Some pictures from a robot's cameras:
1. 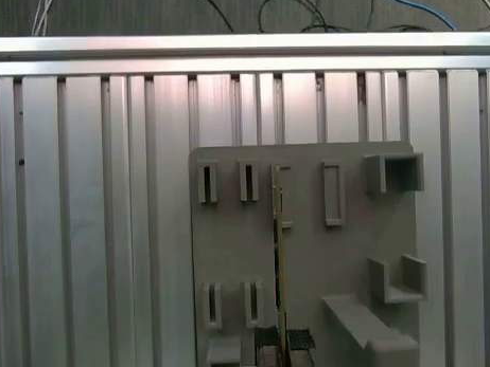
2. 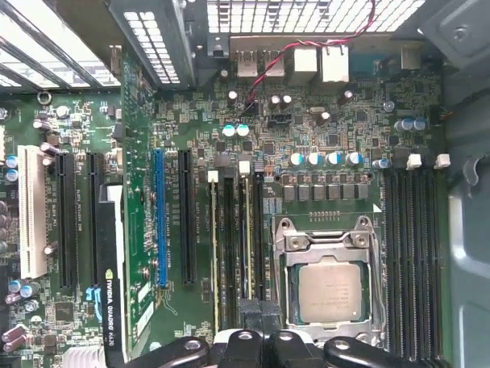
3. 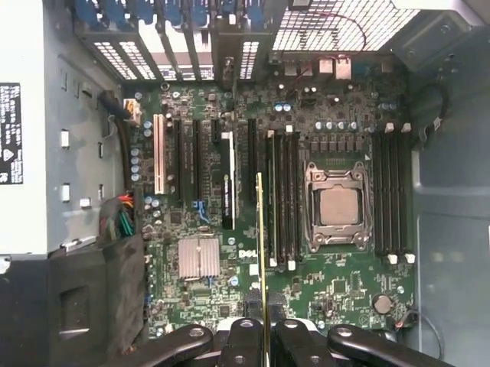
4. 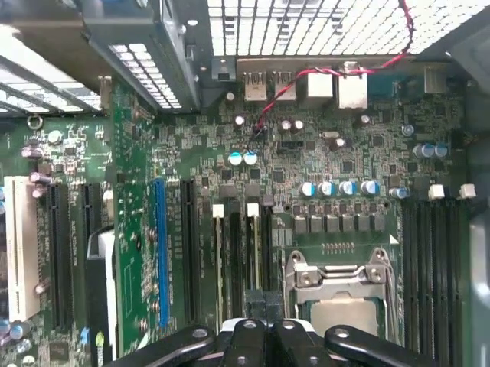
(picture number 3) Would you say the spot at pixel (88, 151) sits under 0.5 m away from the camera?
Yes.
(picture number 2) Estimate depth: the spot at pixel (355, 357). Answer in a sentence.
The camera is separated from the spot at pixel (355, 357) by 0.097 m.
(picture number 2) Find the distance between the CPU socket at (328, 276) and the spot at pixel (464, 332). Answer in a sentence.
The real-world distance between the CPU socket at (328, 276) and the spot at pixel (464, 332) is approximately 0.102 m.
